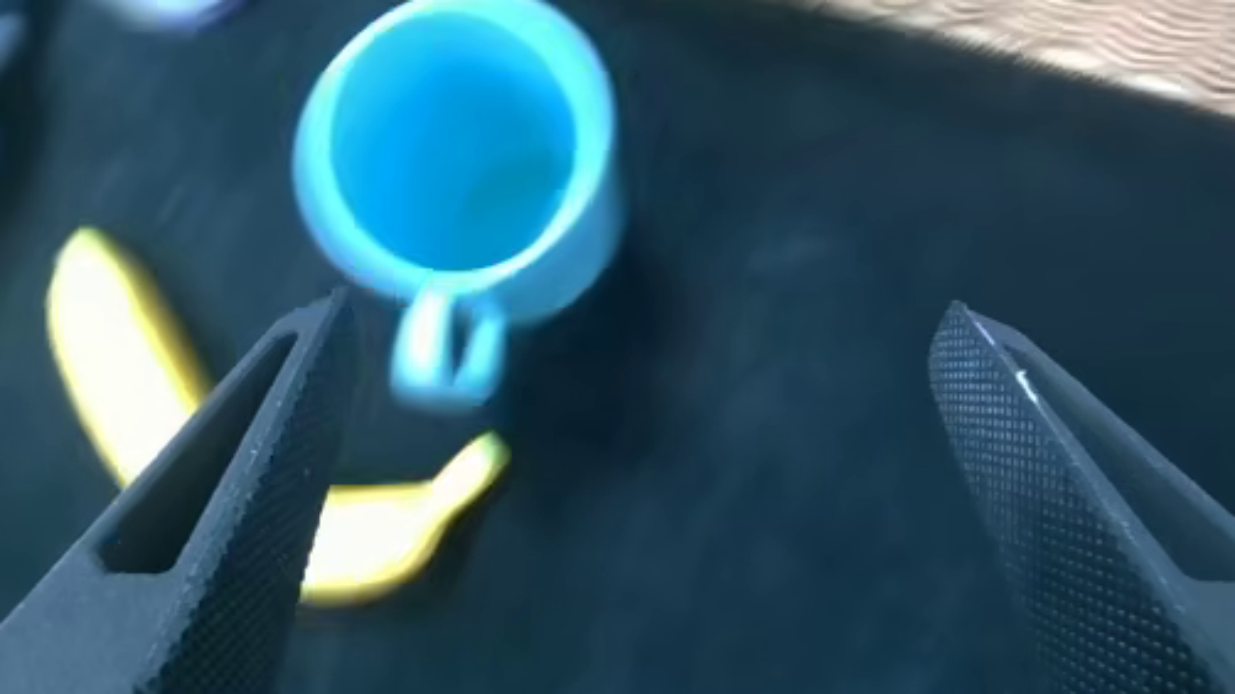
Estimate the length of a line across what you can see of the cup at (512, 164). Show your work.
Real size ≈ 8.1 cm
Opposite edges: (334, 261), (613, 111)
Apparent size = √((613 − 334)² + (261 − 111)²) = 317 px
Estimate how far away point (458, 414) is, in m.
0.289
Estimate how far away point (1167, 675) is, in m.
0.071
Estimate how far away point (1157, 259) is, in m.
0.265
